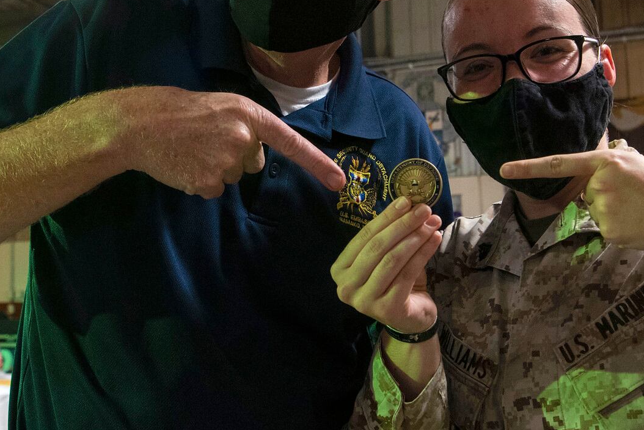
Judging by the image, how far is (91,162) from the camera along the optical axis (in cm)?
120

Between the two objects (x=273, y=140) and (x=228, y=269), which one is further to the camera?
(x=228, y=269)

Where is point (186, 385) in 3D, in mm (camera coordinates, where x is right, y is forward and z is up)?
(-222, 1375, -281)

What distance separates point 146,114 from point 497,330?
28.7 inches

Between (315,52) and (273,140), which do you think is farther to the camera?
(315,52)

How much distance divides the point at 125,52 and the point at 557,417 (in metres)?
0.99

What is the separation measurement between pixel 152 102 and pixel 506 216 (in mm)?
738

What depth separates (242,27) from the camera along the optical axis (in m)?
1.47

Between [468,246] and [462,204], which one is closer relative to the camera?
[468,246]

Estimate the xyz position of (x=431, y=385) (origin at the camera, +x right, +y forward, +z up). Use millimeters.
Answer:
(186, 1356, -287)

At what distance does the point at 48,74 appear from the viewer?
4.69 ft

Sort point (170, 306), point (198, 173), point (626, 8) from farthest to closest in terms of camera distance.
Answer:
point (626, 8) > point (170, 306) > point (198, 173)

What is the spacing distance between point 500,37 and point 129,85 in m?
0.67

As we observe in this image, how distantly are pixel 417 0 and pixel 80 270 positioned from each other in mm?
9052

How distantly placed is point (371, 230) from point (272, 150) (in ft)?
1.28

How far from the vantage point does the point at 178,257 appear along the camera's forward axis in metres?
1.42

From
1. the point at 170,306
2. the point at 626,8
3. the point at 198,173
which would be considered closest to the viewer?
the point at 198,173

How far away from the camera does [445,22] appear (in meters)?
1.54

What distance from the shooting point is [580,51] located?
1.41m

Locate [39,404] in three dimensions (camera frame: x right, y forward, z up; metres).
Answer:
(-0.49, 1.49, -0.33)

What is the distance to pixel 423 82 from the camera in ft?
32.6

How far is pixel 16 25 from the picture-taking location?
39.0 feet

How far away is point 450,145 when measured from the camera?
9901mm
